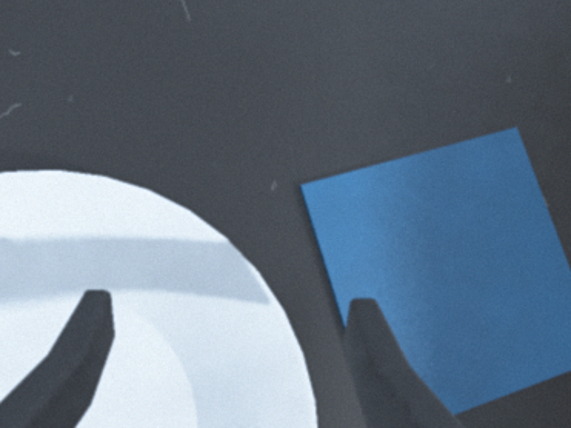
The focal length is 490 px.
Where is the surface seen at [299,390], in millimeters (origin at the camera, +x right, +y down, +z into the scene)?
(4, 62, 175)

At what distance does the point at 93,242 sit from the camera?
174 mm

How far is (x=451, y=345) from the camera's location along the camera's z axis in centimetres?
21.1

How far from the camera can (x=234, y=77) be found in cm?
20.9

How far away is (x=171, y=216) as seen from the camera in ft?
0.569

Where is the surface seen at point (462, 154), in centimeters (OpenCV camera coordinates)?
(7.8, -2.6, 22.5)

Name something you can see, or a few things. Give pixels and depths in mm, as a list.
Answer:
- tile [456,267]: 216 mm

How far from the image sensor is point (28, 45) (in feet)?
0.623

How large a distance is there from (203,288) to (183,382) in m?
0.037

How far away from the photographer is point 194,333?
7.14 inches

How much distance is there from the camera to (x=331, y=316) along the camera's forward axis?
0.203 meters

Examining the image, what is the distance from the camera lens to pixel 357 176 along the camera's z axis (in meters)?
0.212

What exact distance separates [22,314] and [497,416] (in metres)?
0.194

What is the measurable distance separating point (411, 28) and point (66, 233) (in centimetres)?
17.8
